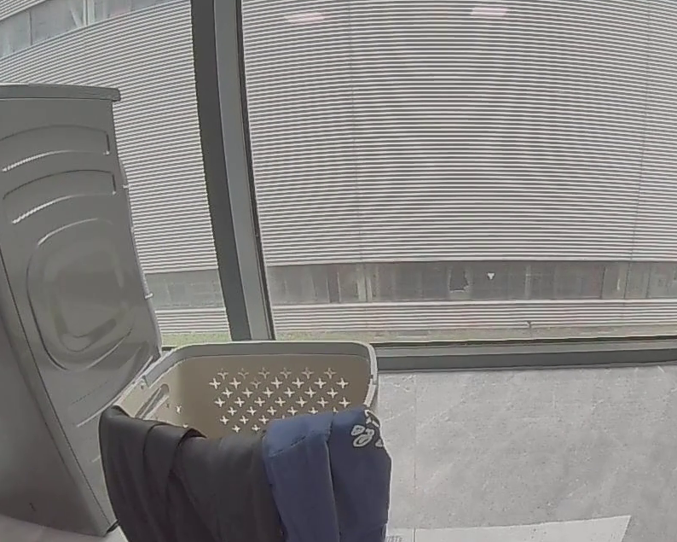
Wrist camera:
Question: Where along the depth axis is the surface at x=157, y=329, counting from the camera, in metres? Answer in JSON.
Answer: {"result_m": 1.047}

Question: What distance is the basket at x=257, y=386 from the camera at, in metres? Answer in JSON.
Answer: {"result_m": 0.796}

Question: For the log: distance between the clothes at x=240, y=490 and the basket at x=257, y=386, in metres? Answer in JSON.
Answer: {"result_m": 0.296}

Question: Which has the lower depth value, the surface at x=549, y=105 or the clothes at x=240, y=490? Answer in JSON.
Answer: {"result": "clothes at x=240, y=490"}

